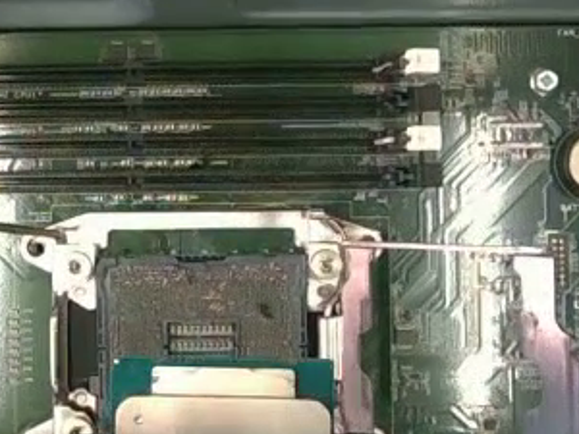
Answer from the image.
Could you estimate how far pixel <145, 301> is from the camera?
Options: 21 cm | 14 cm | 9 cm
21 cm
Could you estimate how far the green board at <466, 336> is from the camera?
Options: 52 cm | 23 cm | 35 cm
23 cm
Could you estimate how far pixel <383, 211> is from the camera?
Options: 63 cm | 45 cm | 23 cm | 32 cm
23 cm
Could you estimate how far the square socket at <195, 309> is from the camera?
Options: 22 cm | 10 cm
22 cm
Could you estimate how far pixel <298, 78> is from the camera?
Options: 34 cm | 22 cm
22 cm
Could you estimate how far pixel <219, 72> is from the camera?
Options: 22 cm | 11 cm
22 cm
